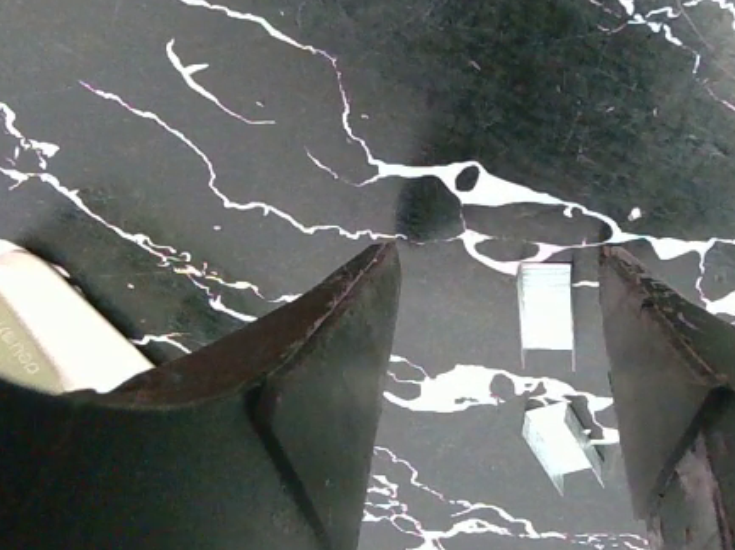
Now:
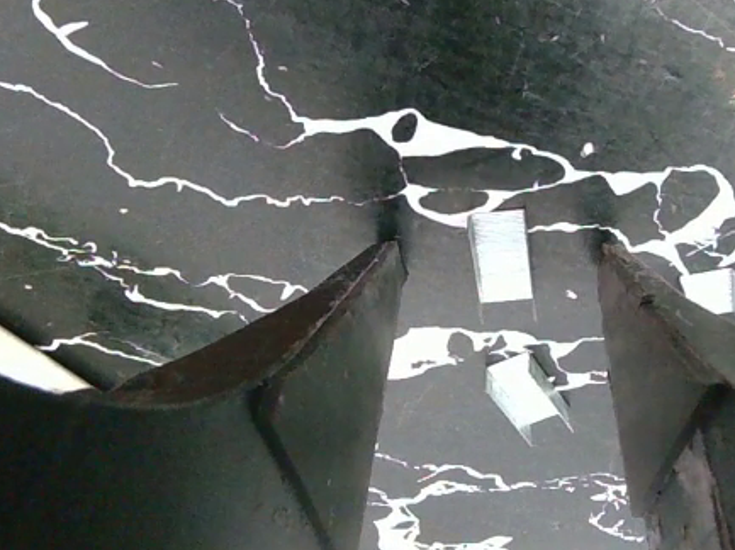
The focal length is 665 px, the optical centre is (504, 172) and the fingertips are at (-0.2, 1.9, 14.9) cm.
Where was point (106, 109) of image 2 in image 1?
[213, 138]
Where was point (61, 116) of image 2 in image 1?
[177, 141]
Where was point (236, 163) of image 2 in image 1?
[316, 196]
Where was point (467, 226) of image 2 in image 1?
[516, 274]
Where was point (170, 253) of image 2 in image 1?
[251, 270]
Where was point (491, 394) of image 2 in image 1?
[527, 439]
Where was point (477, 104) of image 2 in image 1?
[535, 163]
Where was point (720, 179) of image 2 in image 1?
out of view
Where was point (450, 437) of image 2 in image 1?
[486, 476]
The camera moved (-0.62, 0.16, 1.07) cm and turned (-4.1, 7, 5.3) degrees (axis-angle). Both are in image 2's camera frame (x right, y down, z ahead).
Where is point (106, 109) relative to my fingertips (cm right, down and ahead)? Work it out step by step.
Match in image 1: (213, 138)
Lens distortion: too large to triangulate
Estimated depth ≈ 13.1 cm
Right of the camera ≈ -8.0 cm
Down from the camera ≈ -1.3 cm
From the fingertips = (right, down, depth) - fingertips = (-8.0, -1.3, 13.1) - (-0.2, 1.9, 14.9) = (-7.8, -3.2, -1.8) cm
Between the fingers? no
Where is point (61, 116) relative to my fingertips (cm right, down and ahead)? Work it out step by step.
Match in image 1: (177, 141)
Lens distortion: small, but there's too little parallax to triangulate reliably
Estimated depth ≈ 13.2 cm
Right of the camera = (x - centre x) * depth / focal length = (61 - 504) * 13.2 / 665 = -8.8 cm
Down from the camera = (y - centre y) * depth / focal length = (116 - 172) * 13.2 / 665 = -1.1 cm
From the fingertips = (right, down, depth) - fingertips = (-8.8, -1.1, 13.2) - (-0.2, 1.9, 14.9) = (-8.6, -3.0, -1.7) cm
Between the fingers? no
